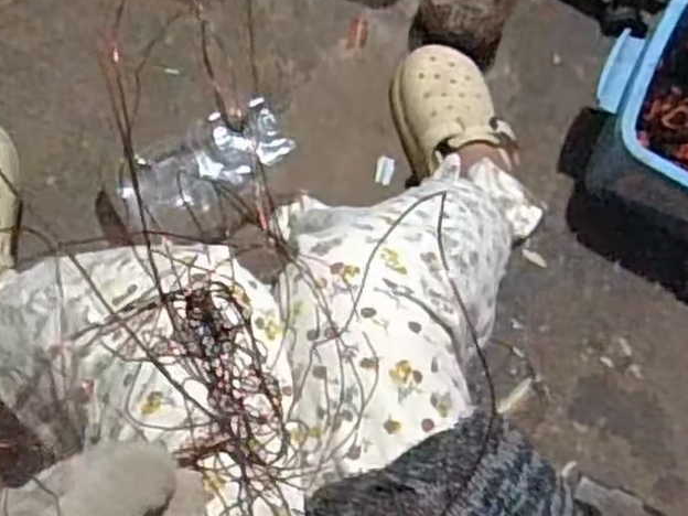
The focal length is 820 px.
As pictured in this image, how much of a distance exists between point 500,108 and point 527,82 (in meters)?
0.047

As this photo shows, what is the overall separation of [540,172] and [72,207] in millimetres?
499

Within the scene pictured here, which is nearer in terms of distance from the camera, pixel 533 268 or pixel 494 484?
pixel 494 484

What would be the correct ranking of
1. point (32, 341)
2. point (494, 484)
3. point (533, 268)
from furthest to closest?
point (533, 268), point (32, 341), point (494, 484)

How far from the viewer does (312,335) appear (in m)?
0.457

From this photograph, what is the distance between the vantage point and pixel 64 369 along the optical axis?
0.499 metres

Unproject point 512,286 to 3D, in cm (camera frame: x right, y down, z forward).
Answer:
(18.1, 3.4, 88.0)

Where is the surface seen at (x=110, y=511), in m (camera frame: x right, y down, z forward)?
(-0.062, 0.068, 0.211)

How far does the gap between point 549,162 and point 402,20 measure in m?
0.227

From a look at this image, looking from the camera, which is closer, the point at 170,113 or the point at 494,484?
the point at 494,484

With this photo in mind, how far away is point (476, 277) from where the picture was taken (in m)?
0.547

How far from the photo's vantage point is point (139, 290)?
0.473 metres

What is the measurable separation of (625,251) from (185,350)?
1.923ft

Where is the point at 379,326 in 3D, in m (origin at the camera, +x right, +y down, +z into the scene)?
(0.020, 0.039, 0.448)

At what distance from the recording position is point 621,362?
0.869 m

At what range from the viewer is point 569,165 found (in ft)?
2.991

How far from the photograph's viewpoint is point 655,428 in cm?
85.5

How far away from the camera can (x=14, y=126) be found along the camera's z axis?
891 millimetres

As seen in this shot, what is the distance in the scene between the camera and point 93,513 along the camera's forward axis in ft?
0.682

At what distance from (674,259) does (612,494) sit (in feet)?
0.840

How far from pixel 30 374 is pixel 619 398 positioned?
0.604 m

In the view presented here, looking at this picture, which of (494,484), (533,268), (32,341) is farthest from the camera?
(533,268)
